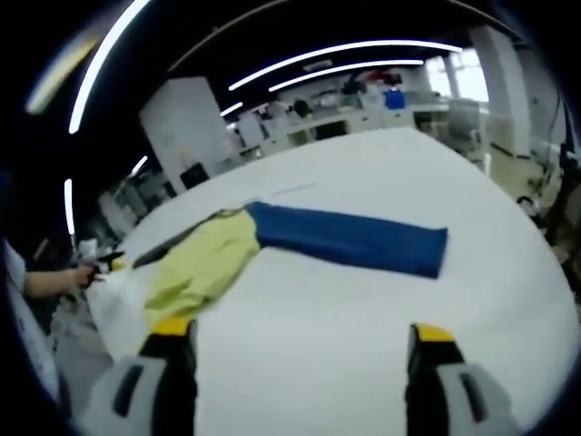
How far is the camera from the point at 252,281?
28.0 centimetres

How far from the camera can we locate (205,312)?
0.838 ft

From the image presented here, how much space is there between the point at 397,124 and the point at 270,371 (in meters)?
2.44

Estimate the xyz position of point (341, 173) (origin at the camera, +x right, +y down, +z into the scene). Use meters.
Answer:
(0.115, -0.172, 0.497)

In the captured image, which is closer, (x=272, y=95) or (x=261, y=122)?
(x=261, y=122)

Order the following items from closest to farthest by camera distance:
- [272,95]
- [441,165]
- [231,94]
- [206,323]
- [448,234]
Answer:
[448,234] → [206,323] → [441,165] → [231,94] → [272,95]

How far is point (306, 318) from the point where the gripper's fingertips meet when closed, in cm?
8.4

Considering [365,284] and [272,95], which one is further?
[272,95]

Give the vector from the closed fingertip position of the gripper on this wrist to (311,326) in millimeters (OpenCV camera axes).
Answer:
(2, 44, 64)

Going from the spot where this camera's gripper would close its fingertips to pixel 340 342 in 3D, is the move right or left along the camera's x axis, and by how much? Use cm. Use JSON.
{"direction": "right", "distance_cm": 3.0}

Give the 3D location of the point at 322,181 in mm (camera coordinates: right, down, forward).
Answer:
(61, -145, 491)

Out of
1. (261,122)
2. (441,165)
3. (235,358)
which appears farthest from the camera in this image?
(261,122)

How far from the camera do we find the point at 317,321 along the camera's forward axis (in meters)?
0.20

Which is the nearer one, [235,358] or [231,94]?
[235,358]

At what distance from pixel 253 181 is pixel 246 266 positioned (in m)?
0.51

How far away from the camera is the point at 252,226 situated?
405 mm

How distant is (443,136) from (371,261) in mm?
2450

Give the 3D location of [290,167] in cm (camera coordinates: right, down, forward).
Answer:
(-3.4, -26.1, 70.0)

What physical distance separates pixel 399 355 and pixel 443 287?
0.09 m

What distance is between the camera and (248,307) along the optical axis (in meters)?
0.24

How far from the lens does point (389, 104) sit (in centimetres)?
177.2

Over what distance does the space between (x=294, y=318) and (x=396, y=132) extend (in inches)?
35.74

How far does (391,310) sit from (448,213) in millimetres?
199

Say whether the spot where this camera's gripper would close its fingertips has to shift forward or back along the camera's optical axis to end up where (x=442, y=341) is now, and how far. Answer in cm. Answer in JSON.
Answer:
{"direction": "back", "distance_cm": 6.1}

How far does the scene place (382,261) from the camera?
0.22m

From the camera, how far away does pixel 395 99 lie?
1695 millimetres

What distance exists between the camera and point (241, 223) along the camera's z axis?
432 mm
